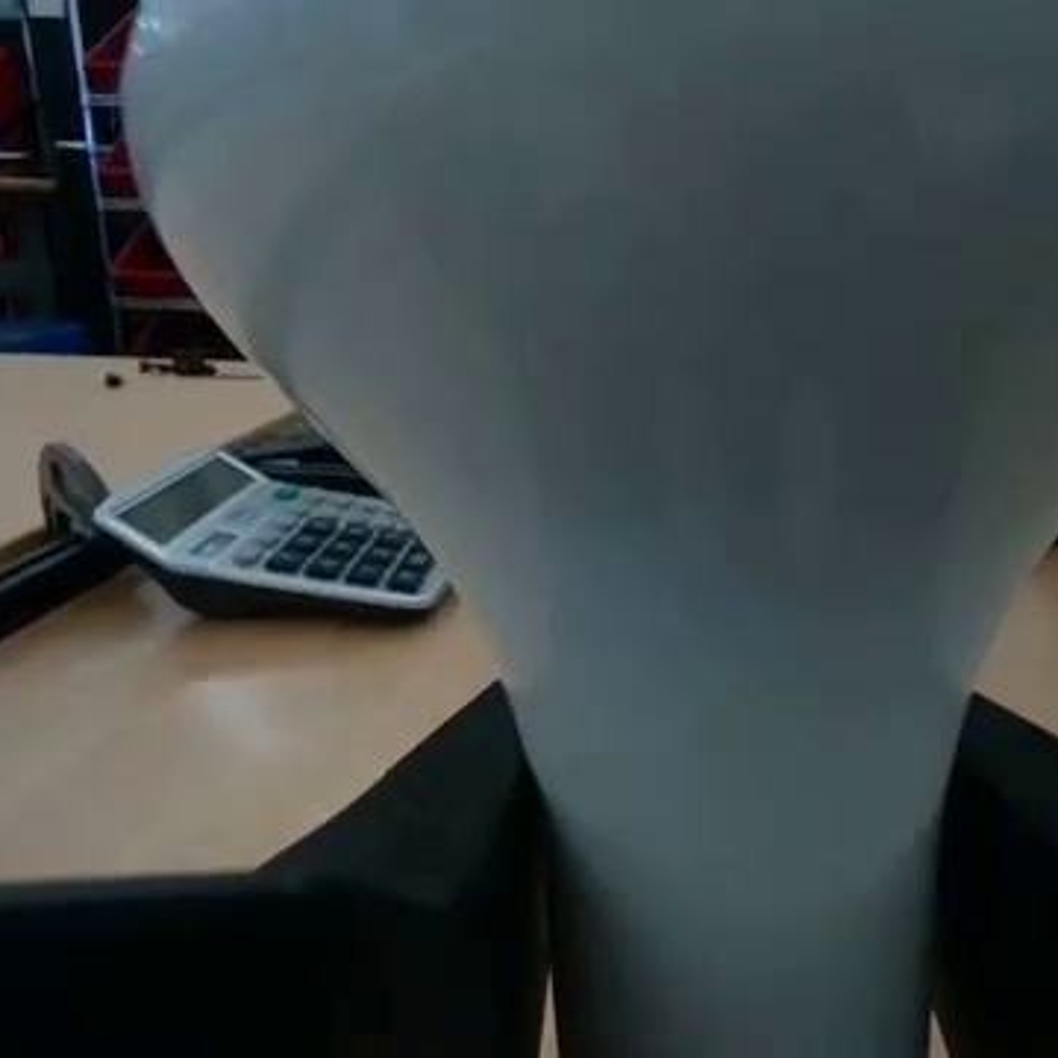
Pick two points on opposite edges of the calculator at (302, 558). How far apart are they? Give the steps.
Real size ≈ 14.6 cm
Endpoints: (103, 500), (441, 599)
Size in the image = √((441 − 103)² + (599 − 500)²) = 352 px
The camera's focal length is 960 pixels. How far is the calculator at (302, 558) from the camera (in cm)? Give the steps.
Distance = focal length × real size ÷ size in the image = 960 × 14.6 ÷ 352 = 39.8 cm
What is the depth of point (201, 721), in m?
0.318
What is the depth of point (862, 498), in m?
0.060
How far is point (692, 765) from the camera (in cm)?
7.0
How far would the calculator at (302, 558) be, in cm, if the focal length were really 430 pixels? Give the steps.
Distance = focal length × real size ÷ size in the image = 430 × 14.6 ÷ 352 = 17.8 cm
